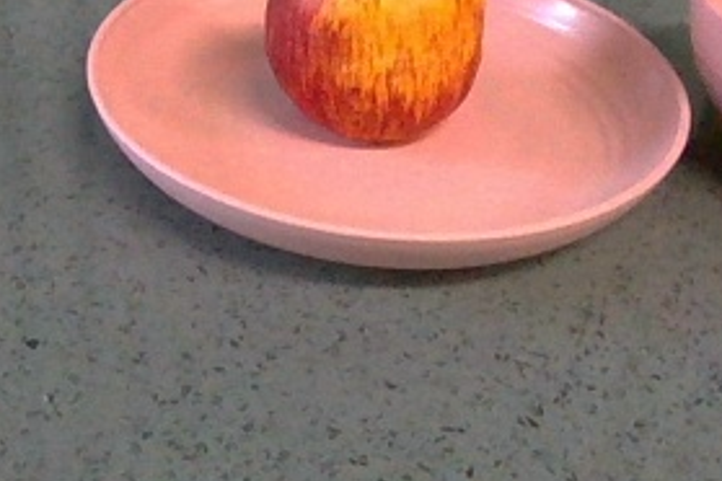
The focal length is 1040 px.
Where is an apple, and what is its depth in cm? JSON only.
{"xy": [373, 14], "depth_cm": 30.7}
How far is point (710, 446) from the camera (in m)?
0.241
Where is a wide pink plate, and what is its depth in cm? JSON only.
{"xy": [570, 125], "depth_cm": 34.9}
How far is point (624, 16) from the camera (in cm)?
44.8
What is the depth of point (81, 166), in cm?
33.8
